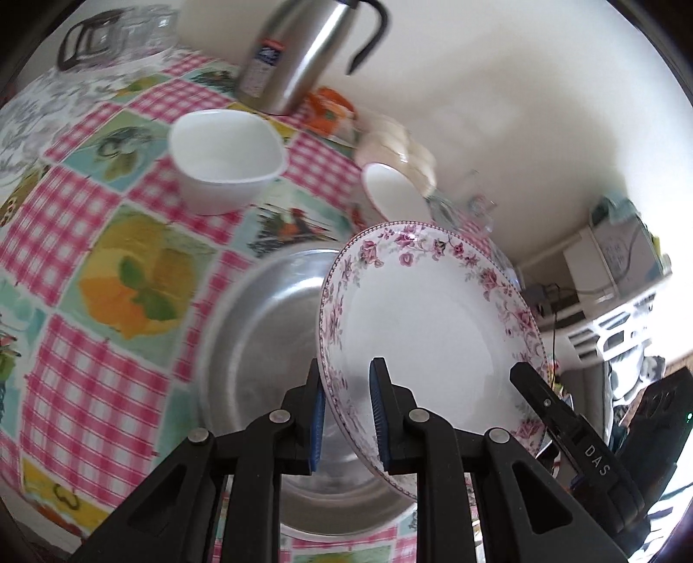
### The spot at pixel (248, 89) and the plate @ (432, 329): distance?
My estimate is 0.414 meters.

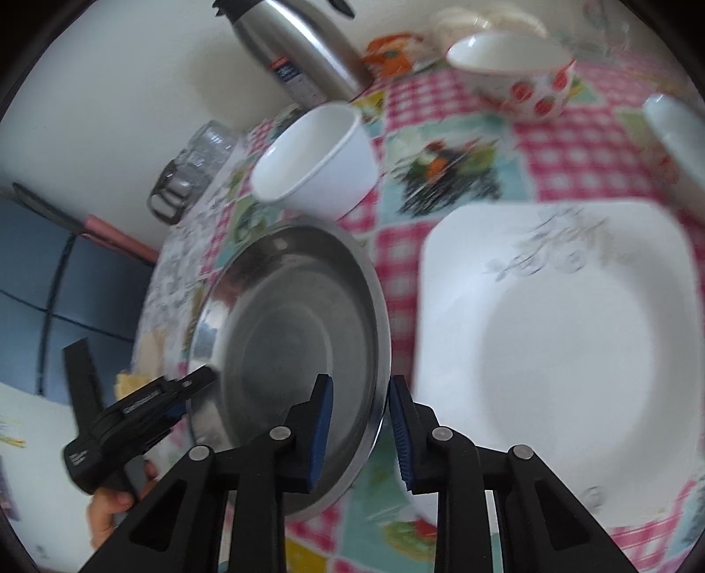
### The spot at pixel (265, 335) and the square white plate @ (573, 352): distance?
My estimate is 0.219 meters.

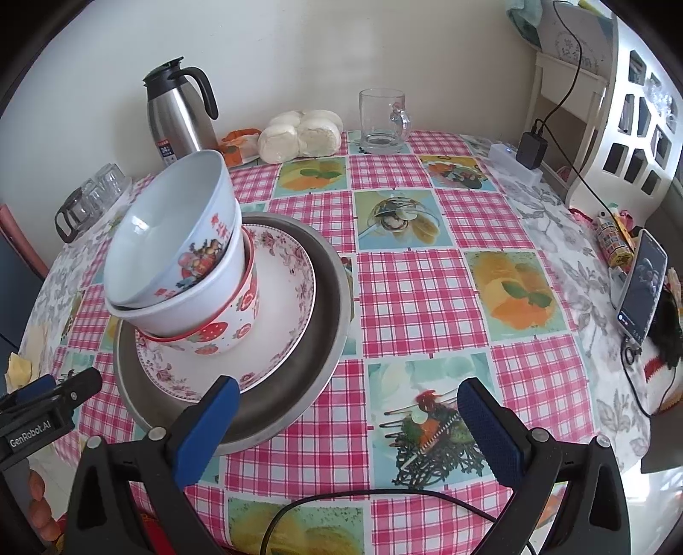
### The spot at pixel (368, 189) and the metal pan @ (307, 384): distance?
My estimate is 0.301 meters.

